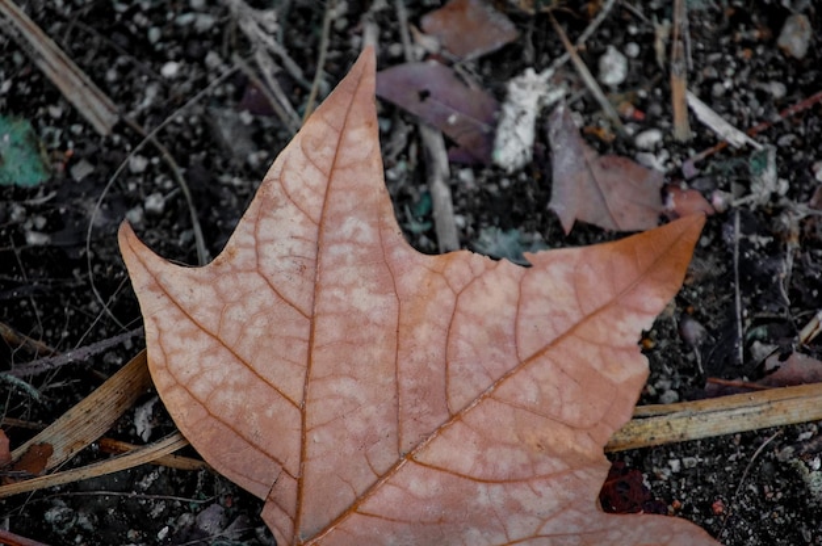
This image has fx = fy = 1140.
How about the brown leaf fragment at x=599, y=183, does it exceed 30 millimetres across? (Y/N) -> N.
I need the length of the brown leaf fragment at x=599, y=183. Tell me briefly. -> It measures roughly 31 millimetres.
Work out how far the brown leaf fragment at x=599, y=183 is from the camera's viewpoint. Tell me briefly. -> About 249 millimetres from the camera.
